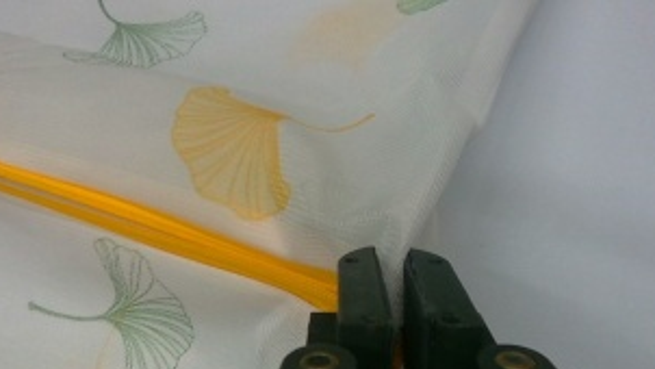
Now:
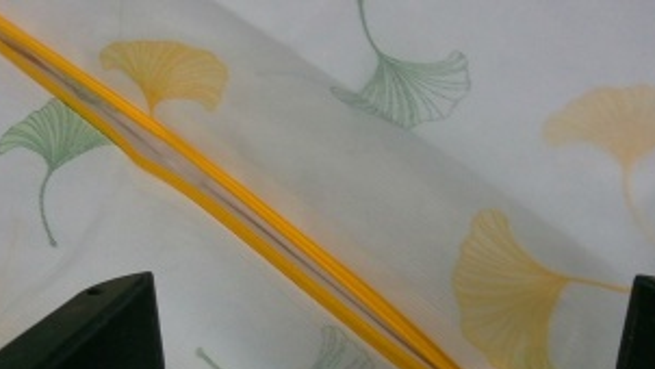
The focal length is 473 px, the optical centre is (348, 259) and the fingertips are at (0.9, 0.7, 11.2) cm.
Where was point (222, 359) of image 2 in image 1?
[52, 303]
